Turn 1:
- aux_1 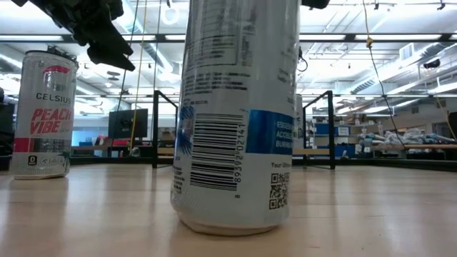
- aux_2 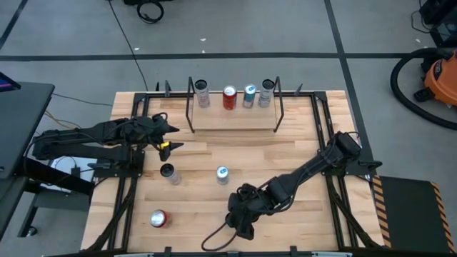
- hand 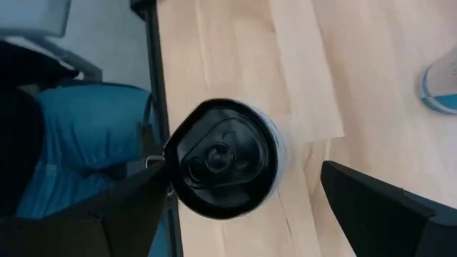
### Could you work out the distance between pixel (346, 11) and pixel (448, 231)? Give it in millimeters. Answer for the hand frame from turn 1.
250

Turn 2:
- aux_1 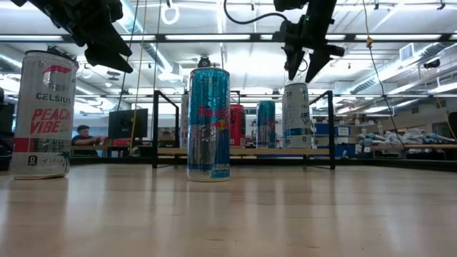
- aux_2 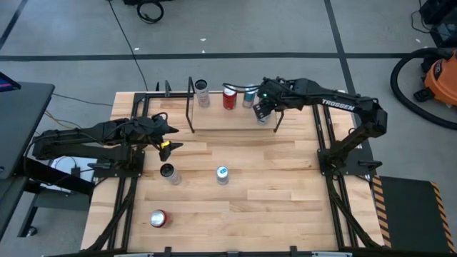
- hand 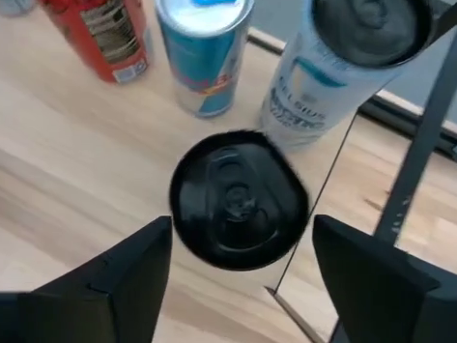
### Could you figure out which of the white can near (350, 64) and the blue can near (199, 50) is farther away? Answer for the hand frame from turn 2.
blue can

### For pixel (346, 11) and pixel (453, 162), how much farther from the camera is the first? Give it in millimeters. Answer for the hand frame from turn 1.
41

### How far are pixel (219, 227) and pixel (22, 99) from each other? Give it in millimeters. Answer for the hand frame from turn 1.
442

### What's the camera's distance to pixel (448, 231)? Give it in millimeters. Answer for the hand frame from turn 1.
52

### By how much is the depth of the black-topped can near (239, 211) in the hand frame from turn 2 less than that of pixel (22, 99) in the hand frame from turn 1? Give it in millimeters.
309

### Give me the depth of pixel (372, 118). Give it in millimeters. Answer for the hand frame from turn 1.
220

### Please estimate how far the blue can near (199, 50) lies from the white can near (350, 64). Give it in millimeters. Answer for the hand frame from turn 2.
79

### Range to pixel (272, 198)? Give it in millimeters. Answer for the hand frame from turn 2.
119

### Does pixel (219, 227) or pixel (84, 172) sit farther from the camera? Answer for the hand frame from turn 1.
pixel (84, 172)

